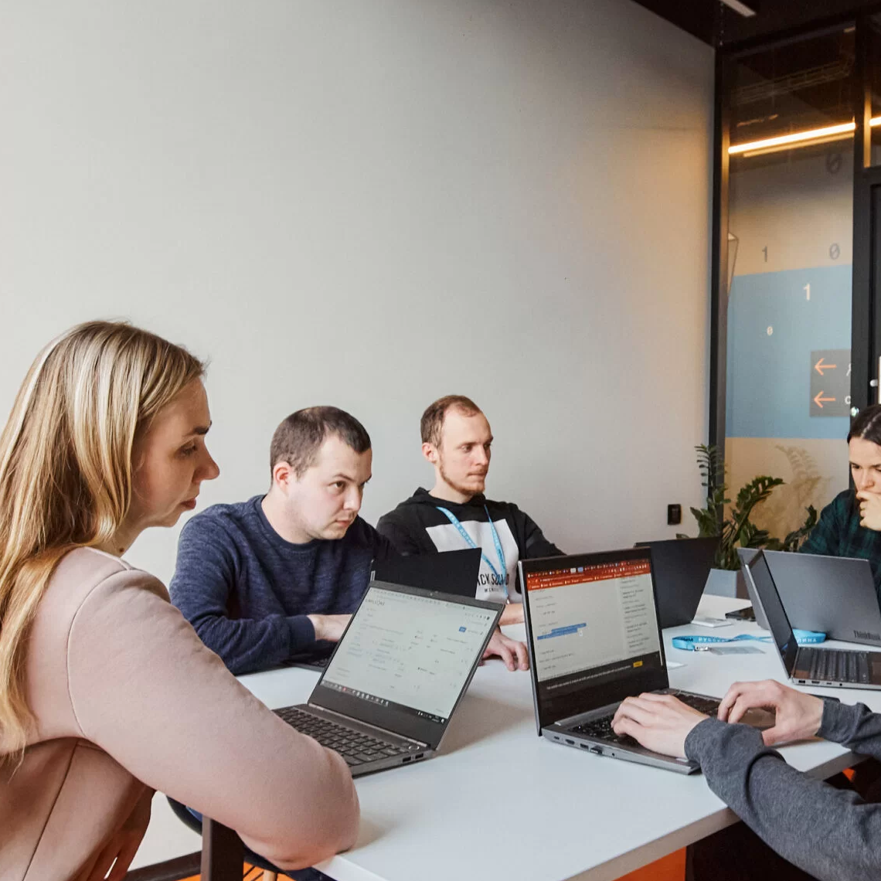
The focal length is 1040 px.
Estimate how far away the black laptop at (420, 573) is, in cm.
228.5
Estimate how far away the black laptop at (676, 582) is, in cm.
275.2
